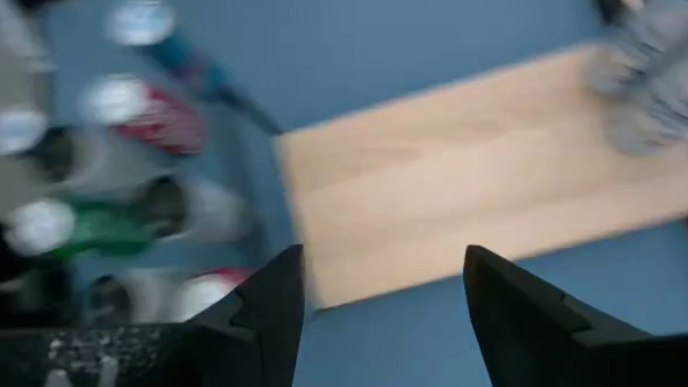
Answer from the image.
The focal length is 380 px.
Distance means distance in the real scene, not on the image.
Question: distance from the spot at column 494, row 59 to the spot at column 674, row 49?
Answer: 19.1 centimeters

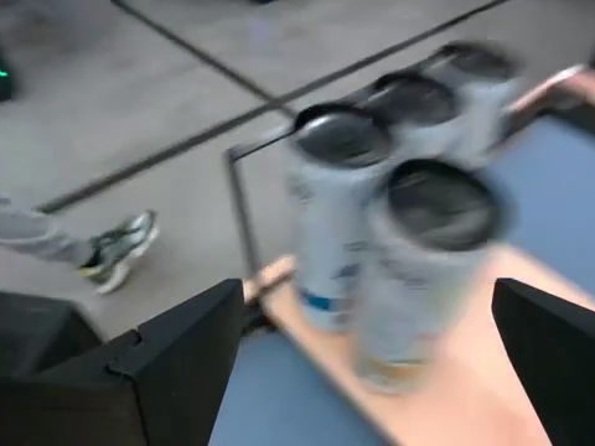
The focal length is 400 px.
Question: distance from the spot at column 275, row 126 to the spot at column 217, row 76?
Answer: 57.4 centimeters

